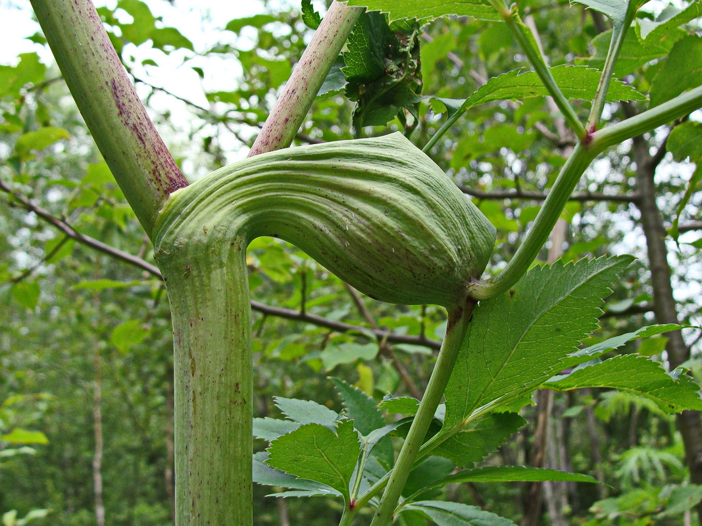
Q: the depth at the pale green bulbous sheath at column 343, row 217?
A: about 20.2 centimetres
Q: How much farther than the thick green stem at column 537, row 228 is the green leaf at column 535, row 87 from the camera?
A: about 5.1 centimetres
Q: Is it the case that pixel column 208, row 208 is closer to the camera than pixel column 339, row 87?
A: yes
Q: What's the straight distance from the green leaf at column 535, row 87 over to the thick green stem at column 537, row 228?
A: about 7.4 centimetres
Q: Camera distance of the serrated leaf at column 527, row 333?
A: about 21.3 centimetres
Q: distance from camera to pixel column 575, row 329?
A: about 21.0 centimetres
Q: Could you estimate how far pixel column 679, row 77 is from the camera?
A: about 28.6 centimetres
